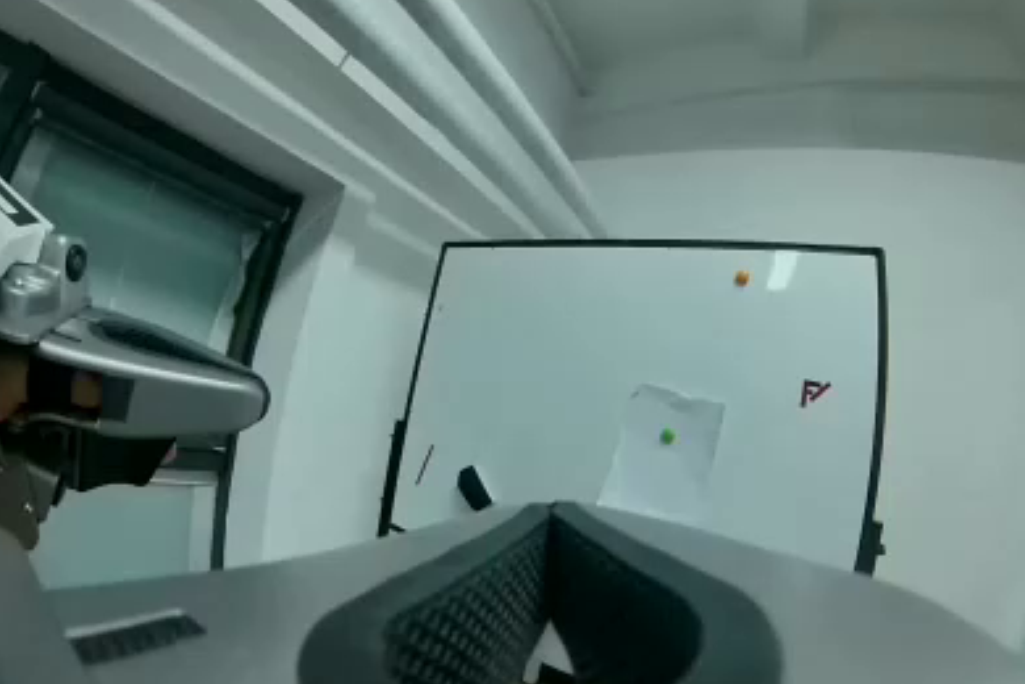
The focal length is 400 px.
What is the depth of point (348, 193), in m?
1.104
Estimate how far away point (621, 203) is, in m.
1.857
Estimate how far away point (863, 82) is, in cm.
159.6
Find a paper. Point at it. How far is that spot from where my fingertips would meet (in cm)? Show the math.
Where the fingertips would meet: at (524, 486), depth ~ 10.7 cm
Paper: at (668, 435), depth ~ 82.3 cm
Ahead = object depth - fingertip depth = 82.3 - 10.7 = 71.6 cm
Right of the fingertips ~ 26.9 cm
Down from the fingertips ~ 24.2 cm
Total distance = sqrt(ahead**2 + right**2 + down**2) = sqrt(71.6**2 + 26.9**2 + 24.2**2) = 80.2 cm
